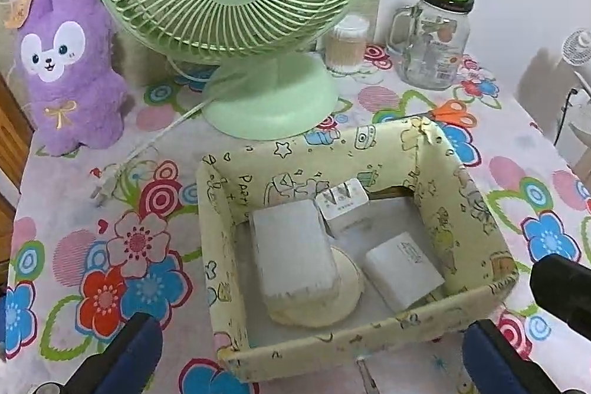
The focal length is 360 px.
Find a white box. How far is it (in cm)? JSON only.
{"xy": [295, 258], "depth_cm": 26.9}
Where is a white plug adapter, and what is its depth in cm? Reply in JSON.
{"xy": [345, 202], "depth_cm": 29.6}
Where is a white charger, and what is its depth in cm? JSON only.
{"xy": [404, 270], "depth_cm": 28.2}
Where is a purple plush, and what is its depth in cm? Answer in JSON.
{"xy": [71, 66], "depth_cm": 31.4}
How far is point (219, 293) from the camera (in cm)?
20.5
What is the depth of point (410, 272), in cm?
28.1
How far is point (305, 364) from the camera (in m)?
0.221
